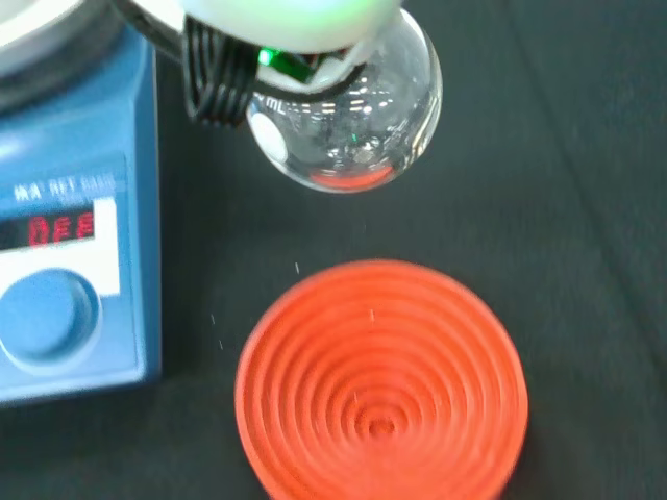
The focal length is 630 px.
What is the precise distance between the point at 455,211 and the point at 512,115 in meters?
0.074

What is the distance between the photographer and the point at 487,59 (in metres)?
0.373

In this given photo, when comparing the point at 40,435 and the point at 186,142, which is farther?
the point at 186,142

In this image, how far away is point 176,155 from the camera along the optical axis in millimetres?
350

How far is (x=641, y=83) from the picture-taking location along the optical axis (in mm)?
352

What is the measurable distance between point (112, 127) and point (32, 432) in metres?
0.136

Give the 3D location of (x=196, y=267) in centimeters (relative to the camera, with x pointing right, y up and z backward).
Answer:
(-6.7, -0.8, -30.6)

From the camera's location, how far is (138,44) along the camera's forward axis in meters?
0.318

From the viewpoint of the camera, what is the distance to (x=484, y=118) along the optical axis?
34.8 centimetres

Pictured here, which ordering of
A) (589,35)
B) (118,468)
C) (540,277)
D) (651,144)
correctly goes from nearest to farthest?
(118,468) < (540,277) < (651,144) < (589,35)

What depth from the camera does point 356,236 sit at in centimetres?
31.0

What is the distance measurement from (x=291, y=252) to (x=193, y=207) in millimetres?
60

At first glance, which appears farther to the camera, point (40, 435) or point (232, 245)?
point (232, 245)

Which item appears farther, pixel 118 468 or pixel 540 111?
pixel 540 111

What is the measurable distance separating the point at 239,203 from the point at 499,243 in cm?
13.2

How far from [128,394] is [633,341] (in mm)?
213

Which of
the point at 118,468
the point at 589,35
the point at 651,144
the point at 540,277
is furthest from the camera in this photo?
the point at 589,35

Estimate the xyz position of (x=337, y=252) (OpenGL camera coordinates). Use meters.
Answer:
(0.000, -0.001, -0.305)

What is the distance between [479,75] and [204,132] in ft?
0.525

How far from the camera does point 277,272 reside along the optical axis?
0.301 meters

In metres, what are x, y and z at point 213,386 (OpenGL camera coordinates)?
(-0.052, -0.058, -0.270)

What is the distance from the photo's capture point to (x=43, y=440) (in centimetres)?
26.3

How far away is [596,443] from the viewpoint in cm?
24.6
